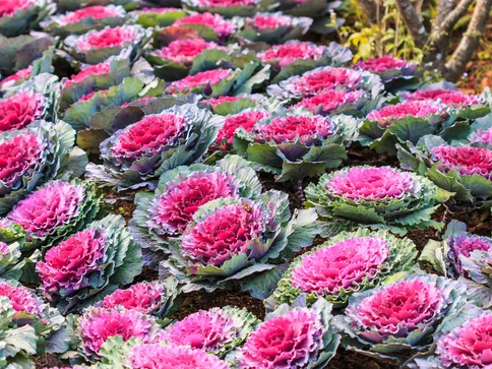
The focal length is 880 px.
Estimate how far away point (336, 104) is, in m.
3.729
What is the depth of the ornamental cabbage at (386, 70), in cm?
416.0
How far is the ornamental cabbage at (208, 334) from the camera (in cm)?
259.2
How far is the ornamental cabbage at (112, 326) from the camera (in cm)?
264.6
